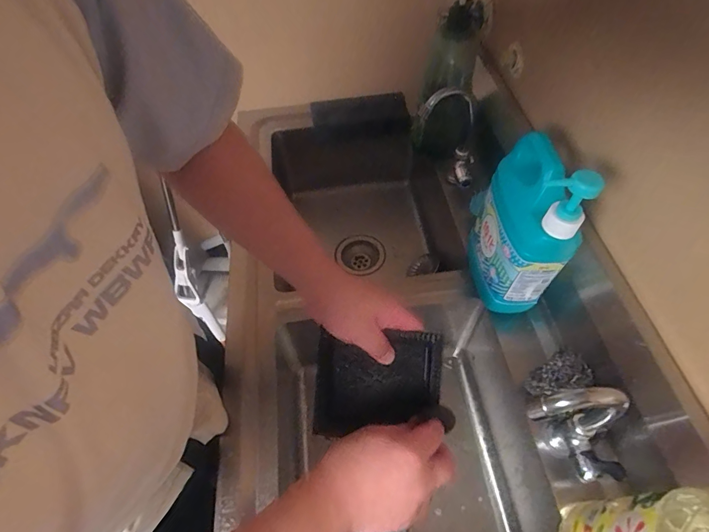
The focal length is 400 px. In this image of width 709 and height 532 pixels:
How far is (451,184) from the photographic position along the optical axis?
85.2cm

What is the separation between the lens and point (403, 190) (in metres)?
1.21

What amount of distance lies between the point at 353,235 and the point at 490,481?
664mm

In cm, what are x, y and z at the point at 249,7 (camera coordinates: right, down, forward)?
(-38.3, -94.2, 145.4)

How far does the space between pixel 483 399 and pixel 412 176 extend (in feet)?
2.40

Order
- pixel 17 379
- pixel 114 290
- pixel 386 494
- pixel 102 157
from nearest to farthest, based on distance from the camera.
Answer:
pixel 17 379 < pixel 102 157 < pixel 114 290 < pixel 386 494

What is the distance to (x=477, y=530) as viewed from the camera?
63.3 centimetres

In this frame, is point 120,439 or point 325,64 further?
point 325,64

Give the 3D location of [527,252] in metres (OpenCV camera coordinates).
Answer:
(0.213, -0.016, 0.490)

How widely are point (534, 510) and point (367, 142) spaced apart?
1.00 m

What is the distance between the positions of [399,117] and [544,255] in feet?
2.73

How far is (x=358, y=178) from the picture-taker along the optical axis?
124.8 cm

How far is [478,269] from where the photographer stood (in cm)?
61.9

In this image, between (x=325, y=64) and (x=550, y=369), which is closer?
(x=550, y=369)

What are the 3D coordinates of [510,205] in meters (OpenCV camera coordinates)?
(0.209, -0.081, 0.534)

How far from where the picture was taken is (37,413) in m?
0.23

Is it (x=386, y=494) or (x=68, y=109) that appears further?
(x=386, y=494)

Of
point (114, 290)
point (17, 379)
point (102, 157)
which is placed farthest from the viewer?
point (114, 290)

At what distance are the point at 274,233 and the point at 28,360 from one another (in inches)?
10.43

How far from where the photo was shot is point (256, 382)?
1.838 ft

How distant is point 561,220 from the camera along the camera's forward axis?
453 millimetres

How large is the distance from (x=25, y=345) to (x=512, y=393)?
1.937ft

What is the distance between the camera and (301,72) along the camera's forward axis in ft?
4.91
